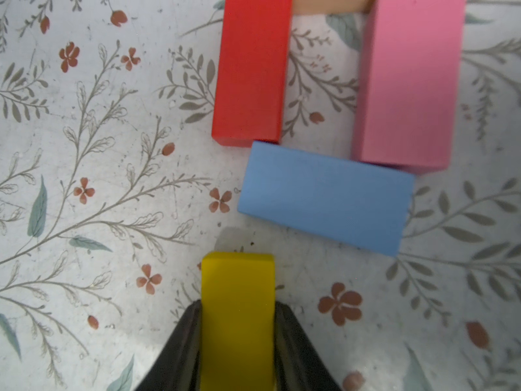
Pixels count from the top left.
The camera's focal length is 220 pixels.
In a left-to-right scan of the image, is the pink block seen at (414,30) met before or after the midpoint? after
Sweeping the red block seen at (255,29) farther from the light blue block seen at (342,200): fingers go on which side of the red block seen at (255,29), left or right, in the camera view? right
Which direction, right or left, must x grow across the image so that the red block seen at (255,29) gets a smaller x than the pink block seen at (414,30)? right
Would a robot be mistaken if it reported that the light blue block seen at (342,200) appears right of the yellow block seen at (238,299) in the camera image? no
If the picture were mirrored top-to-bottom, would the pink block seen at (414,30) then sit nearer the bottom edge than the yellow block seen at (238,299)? yes
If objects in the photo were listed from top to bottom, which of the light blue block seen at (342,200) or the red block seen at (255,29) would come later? the light blue block
